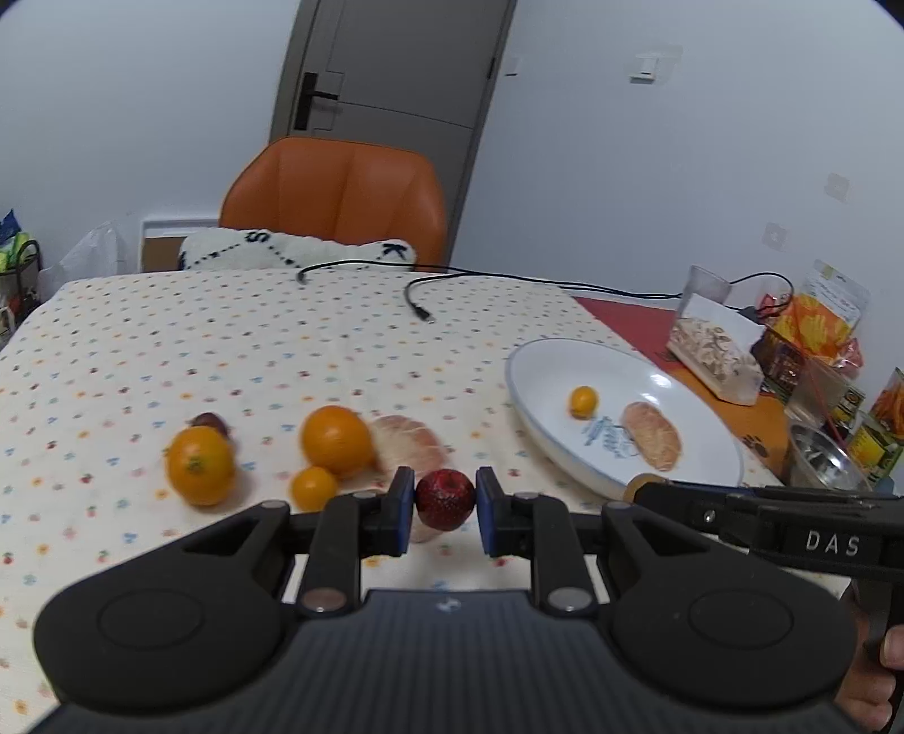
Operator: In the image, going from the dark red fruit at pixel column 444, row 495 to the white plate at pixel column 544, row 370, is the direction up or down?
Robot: up
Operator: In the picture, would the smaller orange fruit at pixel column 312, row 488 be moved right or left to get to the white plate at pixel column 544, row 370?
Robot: right
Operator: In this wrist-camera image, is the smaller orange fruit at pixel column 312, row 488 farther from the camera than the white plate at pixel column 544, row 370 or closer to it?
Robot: closer
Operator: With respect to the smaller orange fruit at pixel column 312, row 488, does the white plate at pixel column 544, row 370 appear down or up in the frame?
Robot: up
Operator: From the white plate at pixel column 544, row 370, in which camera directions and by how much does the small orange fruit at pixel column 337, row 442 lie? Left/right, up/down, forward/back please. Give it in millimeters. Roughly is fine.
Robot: left by 139 mm, then down by 39 mm, then back by 140 mm
